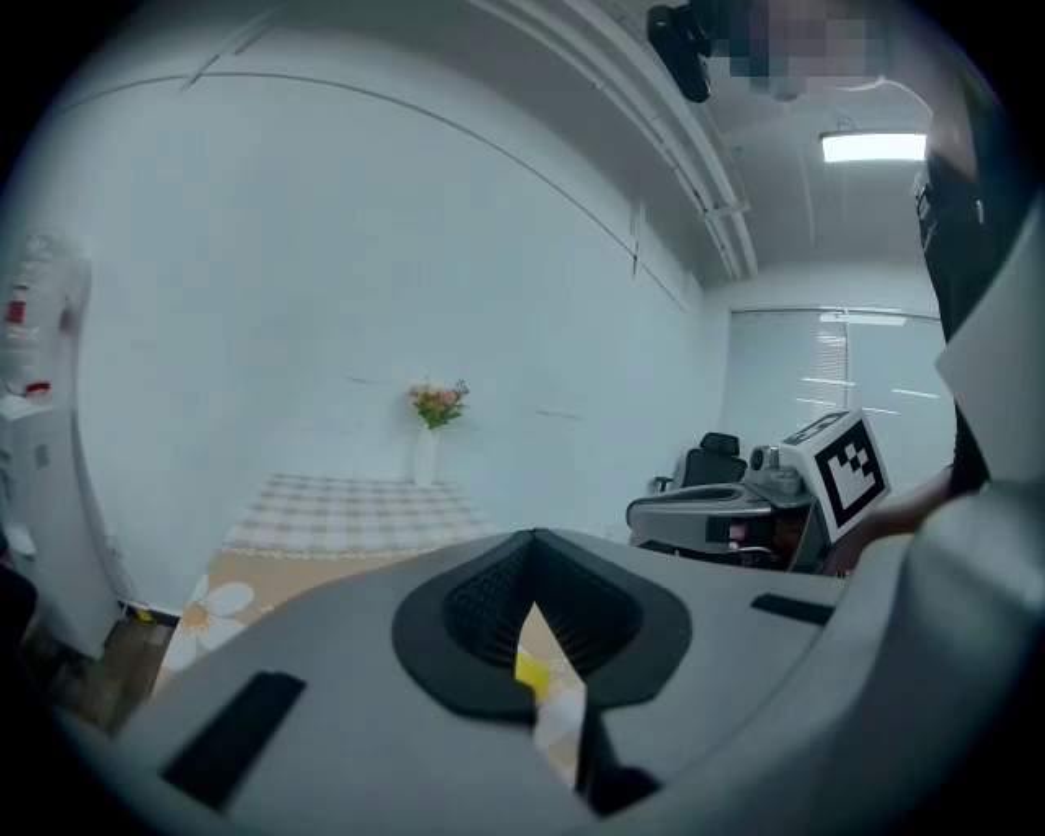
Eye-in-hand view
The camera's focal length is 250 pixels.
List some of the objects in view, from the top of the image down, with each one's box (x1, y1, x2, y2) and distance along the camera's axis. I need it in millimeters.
- white flower vase: [413, 425, 438, 487], 763 mm
- black office chair: [655, 433, 746, 493], 1747 mm
- checkered tablecloth: [227, 474, 495, 554], 696 mm

